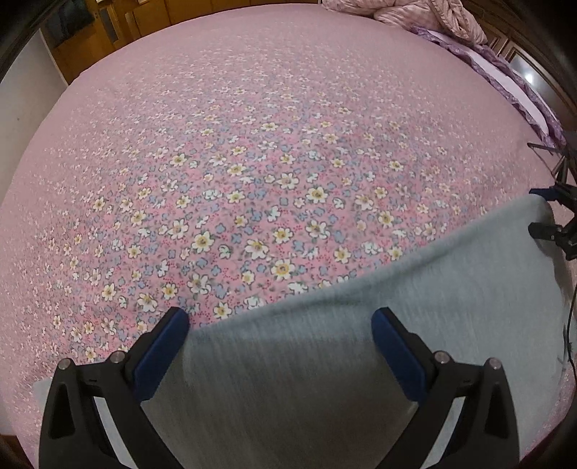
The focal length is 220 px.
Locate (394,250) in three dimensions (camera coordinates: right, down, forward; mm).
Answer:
(60, 1, 106)

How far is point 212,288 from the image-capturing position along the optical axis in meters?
0.102

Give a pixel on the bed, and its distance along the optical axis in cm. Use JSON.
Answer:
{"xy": [252, 108], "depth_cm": 15.1}

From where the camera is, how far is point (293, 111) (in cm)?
14.8

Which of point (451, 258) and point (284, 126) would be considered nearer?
point (451, 258)

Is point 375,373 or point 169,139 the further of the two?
point 169,139

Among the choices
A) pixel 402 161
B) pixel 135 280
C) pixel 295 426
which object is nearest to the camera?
pixel 295 426

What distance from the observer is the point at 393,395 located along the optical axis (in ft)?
0.266

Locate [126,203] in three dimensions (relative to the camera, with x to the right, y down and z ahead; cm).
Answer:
(-10.3, -3.0, 12.0)

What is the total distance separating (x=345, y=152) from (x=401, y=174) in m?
0.041

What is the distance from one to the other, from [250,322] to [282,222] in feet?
0.171

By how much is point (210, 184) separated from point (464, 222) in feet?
0.551

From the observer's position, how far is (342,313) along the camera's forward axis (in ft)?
0.321

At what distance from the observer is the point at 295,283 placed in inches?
4.02

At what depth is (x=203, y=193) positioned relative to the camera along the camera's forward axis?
4.69 inches

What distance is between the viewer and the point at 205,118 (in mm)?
148

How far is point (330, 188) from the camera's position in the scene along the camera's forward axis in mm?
121

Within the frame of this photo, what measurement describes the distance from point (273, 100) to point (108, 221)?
0.157 m
